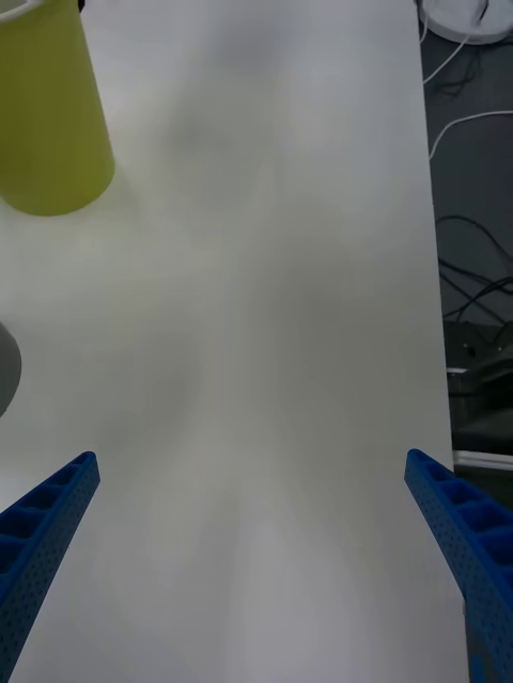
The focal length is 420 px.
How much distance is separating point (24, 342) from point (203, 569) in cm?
30.6

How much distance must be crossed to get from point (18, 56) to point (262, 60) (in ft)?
1.48

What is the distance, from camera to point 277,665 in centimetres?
33.9

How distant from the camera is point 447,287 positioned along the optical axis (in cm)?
137.8

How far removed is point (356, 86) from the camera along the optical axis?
0.67 m

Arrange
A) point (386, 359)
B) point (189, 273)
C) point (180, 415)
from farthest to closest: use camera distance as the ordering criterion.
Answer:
point (189, 273)
point (386, 359)
point (180, 415)

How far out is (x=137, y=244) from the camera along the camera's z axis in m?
0.52

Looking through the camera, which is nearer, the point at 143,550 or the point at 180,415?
the point at 143,550

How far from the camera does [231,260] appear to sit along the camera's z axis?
1.690 feet

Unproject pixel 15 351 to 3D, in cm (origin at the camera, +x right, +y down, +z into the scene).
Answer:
(-25.0, 0.8, 43.6)

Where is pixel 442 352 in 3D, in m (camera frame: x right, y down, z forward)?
(0.209, 0.010, 0.465)

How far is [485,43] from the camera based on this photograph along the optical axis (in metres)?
1.95

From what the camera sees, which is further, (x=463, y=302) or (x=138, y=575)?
(x=463, y=302)

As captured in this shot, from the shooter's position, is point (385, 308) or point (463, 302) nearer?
point (385, 308)

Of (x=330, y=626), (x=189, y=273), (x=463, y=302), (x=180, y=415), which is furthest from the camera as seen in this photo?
(x=463, y=302)

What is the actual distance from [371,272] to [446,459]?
22.9cm

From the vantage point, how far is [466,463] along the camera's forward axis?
31.03 inches

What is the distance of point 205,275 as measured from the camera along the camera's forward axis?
1.656 feet

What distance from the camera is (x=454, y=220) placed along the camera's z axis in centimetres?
150.5

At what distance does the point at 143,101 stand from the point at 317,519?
638 millimetres

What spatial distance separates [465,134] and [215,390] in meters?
1.79

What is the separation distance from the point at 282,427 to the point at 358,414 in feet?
0.26

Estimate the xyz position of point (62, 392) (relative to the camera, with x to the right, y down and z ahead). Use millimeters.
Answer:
(-201, 51, 438)
